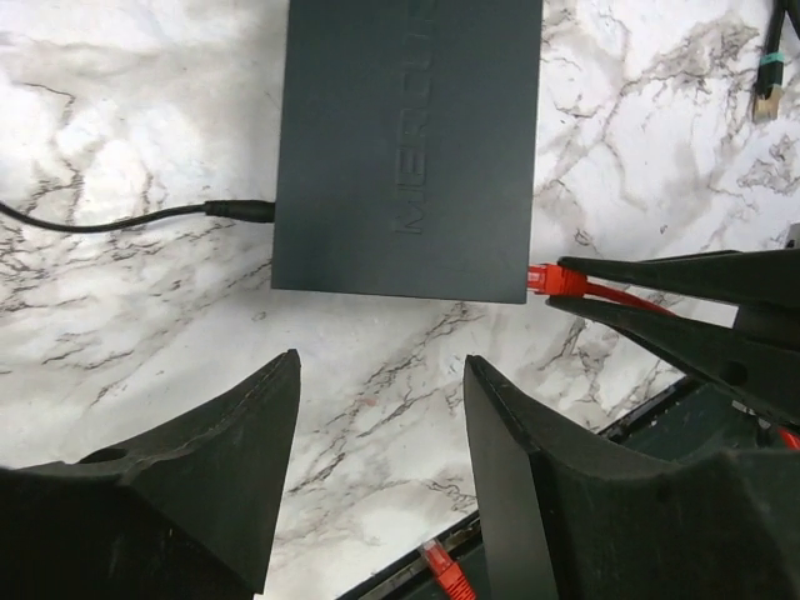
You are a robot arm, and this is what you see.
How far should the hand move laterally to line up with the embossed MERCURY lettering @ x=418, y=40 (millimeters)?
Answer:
right 12 mm
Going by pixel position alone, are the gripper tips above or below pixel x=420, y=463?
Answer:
above
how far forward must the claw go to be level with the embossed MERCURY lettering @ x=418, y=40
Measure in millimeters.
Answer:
108 mm
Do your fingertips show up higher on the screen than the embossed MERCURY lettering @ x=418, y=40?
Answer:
no
